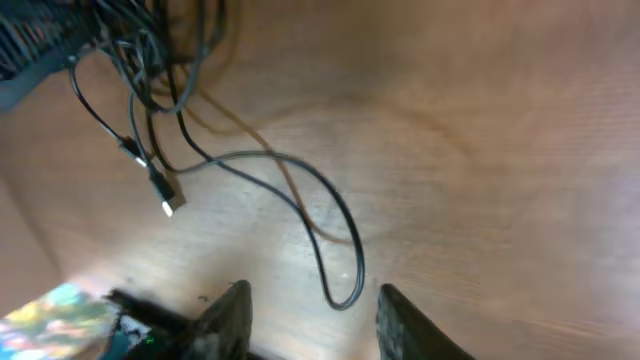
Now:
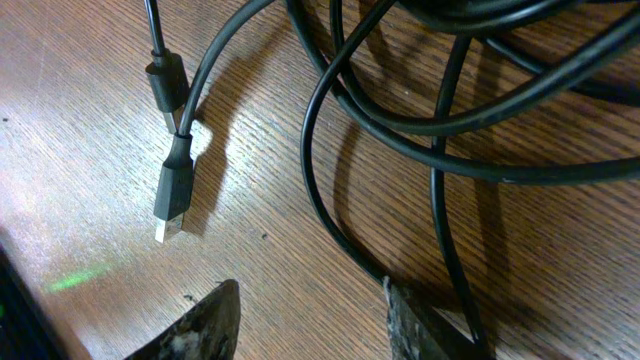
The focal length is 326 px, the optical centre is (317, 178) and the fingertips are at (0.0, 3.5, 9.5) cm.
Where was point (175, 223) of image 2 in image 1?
[172, 202]
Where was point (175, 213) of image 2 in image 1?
[168, 197]
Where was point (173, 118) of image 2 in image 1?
[140, 160]
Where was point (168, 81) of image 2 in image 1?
[128, 146]
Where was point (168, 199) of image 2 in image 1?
[159, 193]
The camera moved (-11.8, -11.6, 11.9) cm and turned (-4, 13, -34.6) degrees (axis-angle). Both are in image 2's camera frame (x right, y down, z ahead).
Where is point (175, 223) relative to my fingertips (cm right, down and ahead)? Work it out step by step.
Match in image 1: (172, 202)
Lens distortion: small
Corrected for the turn = (172, 202) rotated by (4, -13, 34.6) degrees = (96, 59)
Disparity in y = 59 - 223 = -164 px
Pixels from centre = 59 - 178 = -119 px
Depth = (focal length * move down - pixels from centre * move ahead) / disparity = (326 * (-11.6) - (-119) * 11.9) / (-164) = (-3781.6 - (-1416.1)) / (-164) = -2365.5 / (-164) = 14.4 cm
Right of the camera = (x - centre x) * depth / focal length = (175 - 317) * 14.4 / 326 = -6.3 cm
Down from the camera = (y - centre y) * depth / focal length = (223 - 178) * 14.4 / 326 = 2.0 cm
Offset = (right, down, depth) - fingertips = (-6.3, 2.0, 14.4) - (0.0, 3.5, 9.5) = (-6.3, -1.5, 4.9) cm
Would the fingertips close on that exact spot? no
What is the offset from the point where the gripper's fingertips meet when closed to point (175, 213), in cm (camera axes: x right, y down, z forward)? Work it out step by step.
Match in image 1: (168, 197)
Lens distortion: small
Corrected for the turn = (168, 197) rotated by (4, -13, 34.6) degrees = (95, 51)
Disparity in y = 51 - 213 = -162 px
Pixels from centre = 51 - 178 = -127 px
Depth = (focal length * move down - pixels from centre * move ahead) / disparity = (326 * (-11.6) - (-127) * 11.9) / (-162) = (-3781.6 - (-1511.3)) / (-162) = -2270.3 / (-162) = 14.0 cm
Right of the camera = (x - centre x) * depth / focal length = (175 - 317) * 14.0 / 326 = -6.1 cm
Down from the camera = (y - centre y) * depth / focal length = (213 - 178) * 14.0 / 326 = 1.5 cm
Offset = (right, down, depth) - fingertips = (-6.1, 1.5, 14.0) - (0.0, 3.5, 9.5) = (-6.1, -2.0, 4.5) cm
Would the fingertips close on that exact spot? no
